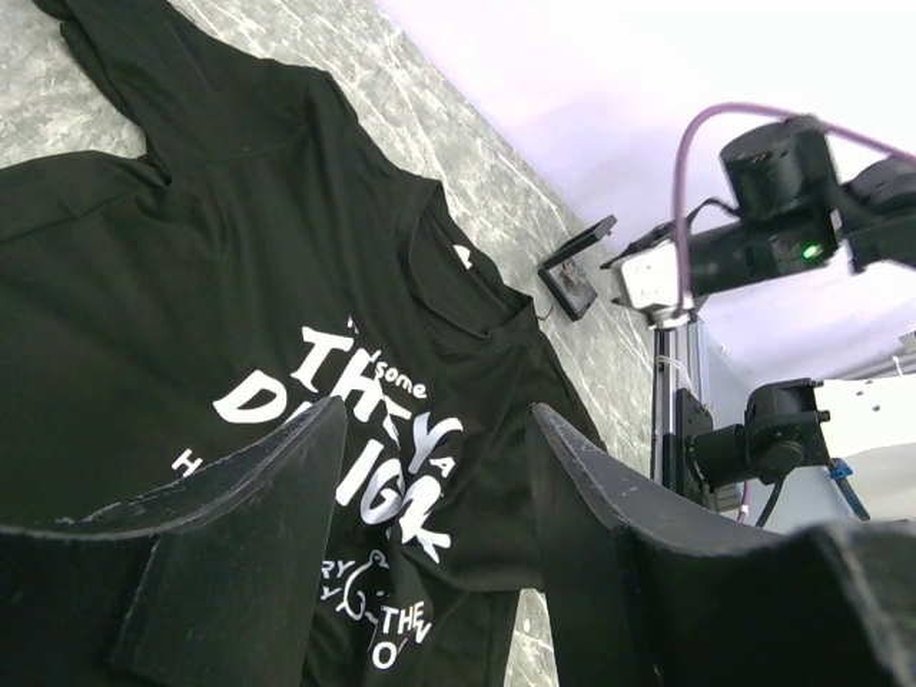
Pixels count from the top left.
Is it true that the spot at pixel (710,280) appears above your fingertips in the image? yes
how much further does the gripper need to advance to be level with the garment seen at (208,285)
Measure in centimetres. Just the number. 15.9
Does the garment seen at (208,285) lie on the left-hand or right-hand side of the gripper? left
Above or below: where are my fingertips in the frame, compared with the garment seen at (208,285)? below
